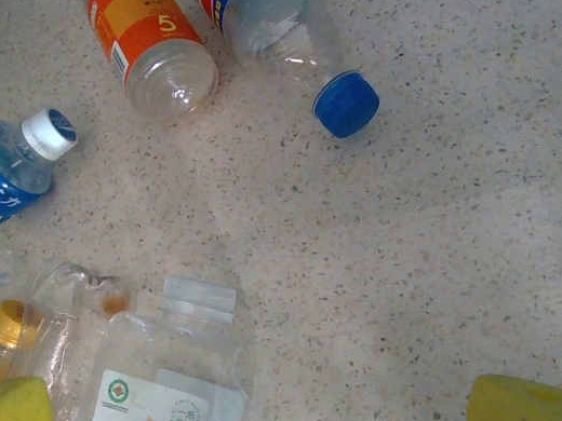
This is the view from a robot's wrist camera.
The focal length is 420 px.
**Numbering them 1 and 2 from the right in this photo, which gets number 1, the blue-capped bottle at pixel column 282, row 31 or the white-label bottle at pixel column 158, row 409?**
the blue-capped bottle

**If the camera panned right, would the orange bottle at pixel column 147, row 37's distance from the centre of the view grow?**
yes

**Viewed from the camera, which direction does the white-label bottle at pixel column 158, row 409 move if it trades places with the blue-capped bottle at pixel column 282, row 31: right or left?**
right

